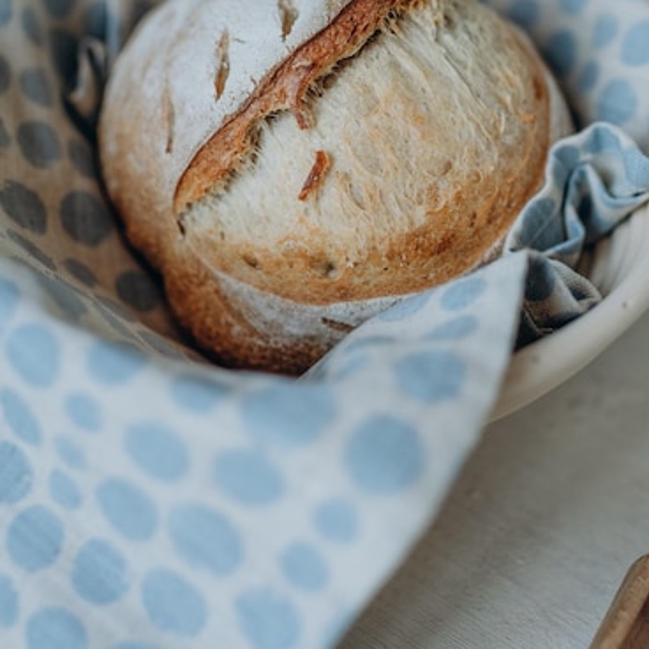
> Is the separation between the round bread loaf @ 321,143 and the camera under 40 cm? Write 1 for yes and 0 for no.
0
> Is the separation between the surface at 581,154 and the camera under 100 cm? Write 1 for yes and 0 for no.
1
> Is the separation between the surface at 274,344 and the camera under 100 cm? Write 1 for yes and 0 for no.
1
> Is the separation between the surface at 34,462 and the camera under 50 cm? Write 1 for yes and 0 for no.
0
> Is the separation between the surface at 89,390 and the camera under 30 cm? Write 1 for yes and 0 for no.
0
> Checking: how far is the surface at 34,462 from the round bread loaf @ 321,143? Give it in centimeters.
17.0
